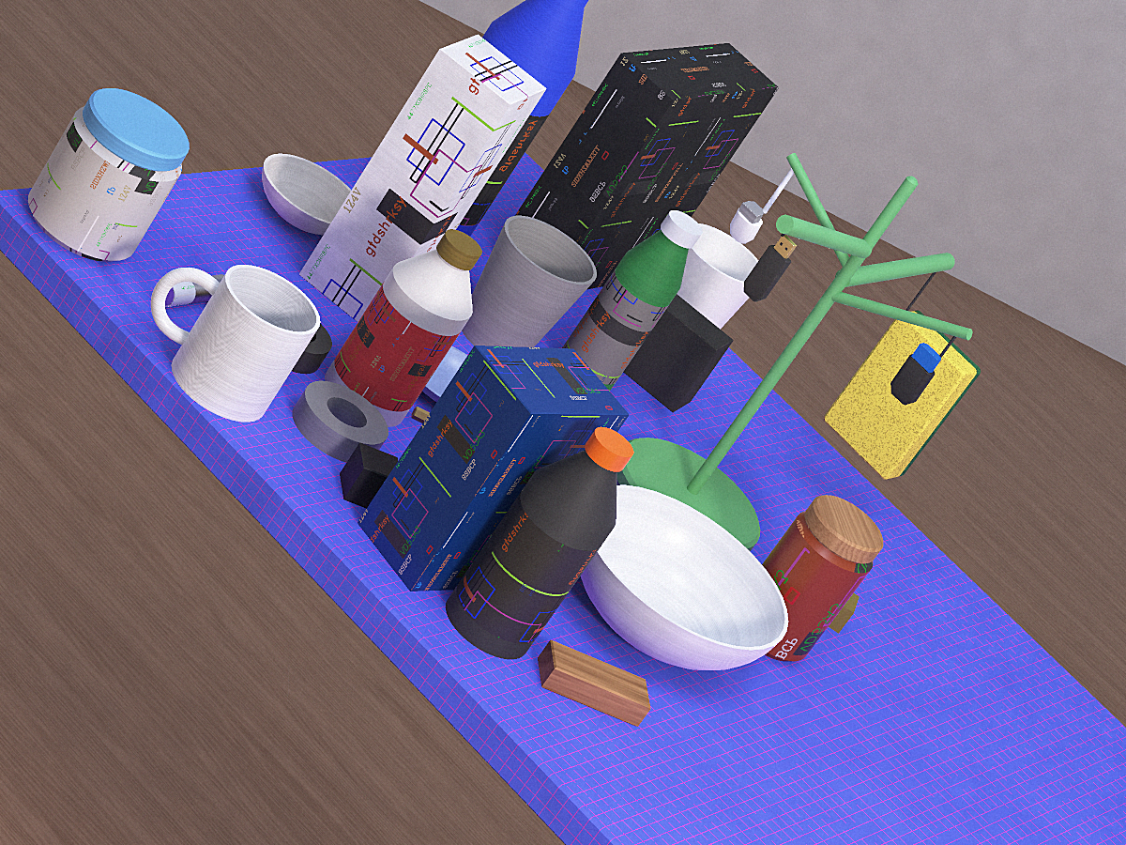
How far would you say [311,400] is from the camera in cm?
255.3

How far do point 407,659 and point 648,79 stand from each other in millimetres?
619

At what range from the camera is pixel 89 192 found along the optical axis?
254.7 cm

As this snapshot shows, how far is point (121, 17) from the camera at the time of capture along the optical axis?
505.6 centimetres

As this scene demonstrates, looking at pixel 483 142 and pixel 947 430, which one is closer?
pixel 483 142

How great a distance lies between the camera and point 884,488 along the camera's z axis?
204.04 inches

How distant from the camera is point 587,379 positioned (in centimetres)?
247.1

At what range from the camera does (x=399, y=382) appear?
259.6 centimetres

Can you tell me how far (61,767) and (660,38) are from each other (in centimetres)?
237.6

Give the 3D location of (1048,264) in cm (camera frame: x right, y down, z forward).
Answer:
(79.5, -25.9, 595.5)

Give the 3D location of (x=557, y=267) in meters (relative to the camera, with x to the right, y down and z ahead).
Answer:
(-0.004, -0.120, 2.820)

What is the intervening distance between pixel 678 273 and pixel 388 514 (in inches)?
16.40

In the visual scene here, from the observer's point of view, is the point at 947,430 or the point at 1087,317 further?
the point at 1087,317

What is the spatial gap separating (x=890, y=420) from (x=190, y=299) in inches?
22.80

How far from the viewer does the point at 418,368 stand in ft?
8.508

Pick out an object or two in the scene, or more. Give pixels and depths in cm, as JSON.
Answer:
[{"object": "box", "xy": [647, 146], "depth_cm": 286.2}]

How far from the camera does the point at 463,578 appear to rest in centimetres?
246.2

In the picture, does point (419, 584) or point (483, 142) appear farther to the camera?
point (483, 142)
